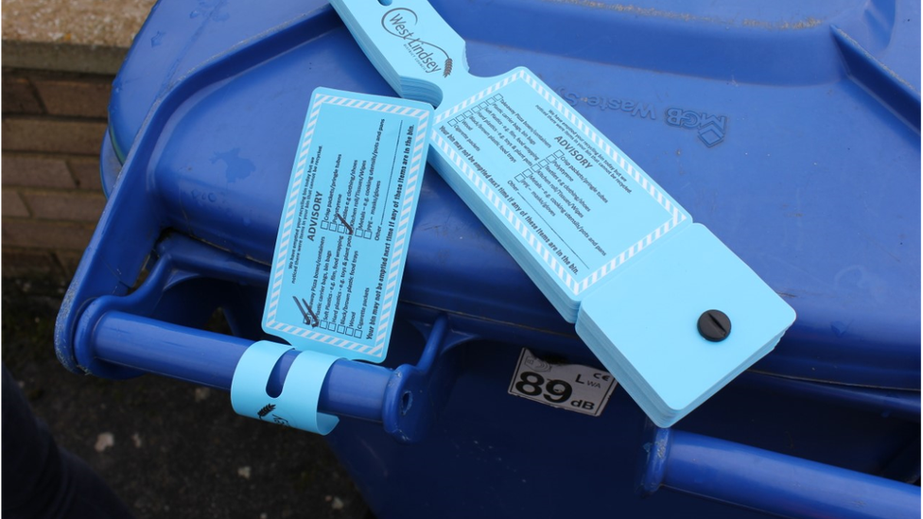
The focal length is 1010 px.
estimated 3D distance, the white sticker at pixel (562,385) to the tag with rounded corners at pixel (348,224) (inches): 6.3
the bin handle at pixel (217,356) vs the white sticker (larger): bin handle
